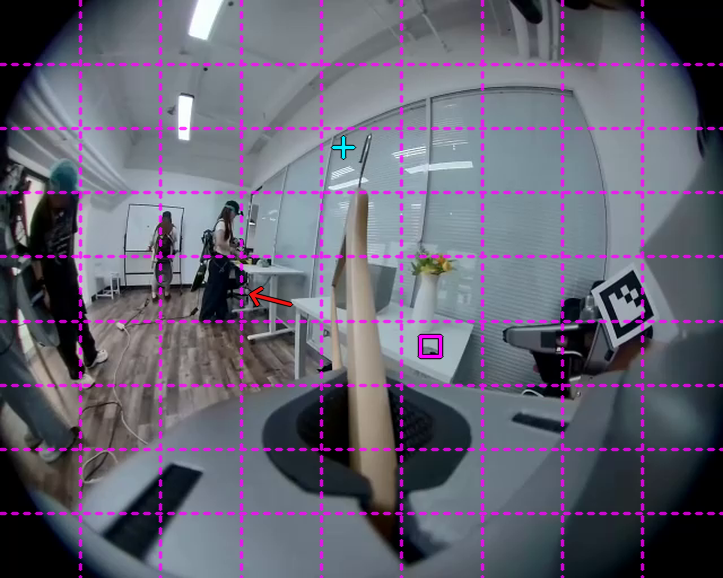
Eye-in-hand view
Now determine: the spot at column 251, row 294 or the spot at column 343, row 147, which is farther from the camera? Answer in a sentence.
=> I think the spot at column 251, row 294.
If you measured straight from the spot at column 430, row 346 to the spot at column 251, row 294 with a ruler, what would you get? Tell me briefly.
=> Close to 272.5 cm.
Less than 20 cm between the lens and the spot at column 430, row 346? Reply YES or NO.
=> NO.
